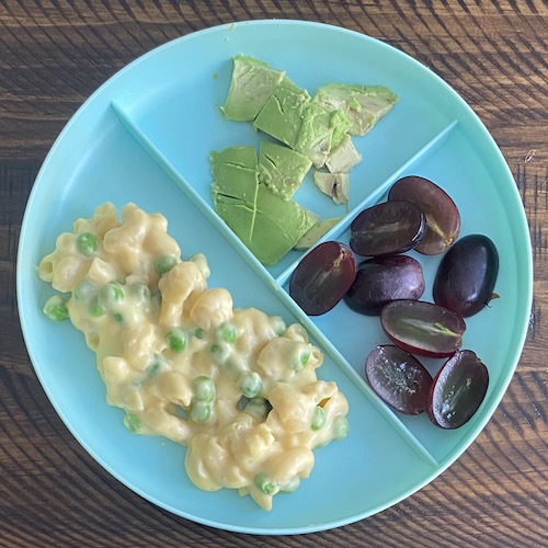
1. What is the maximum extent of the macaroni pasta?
about 12.5 cm
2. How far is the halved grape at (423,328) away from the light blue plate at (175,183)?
about 11.1 cm
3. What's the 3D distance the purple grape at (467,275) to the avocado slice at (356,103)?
about 8.0 cm
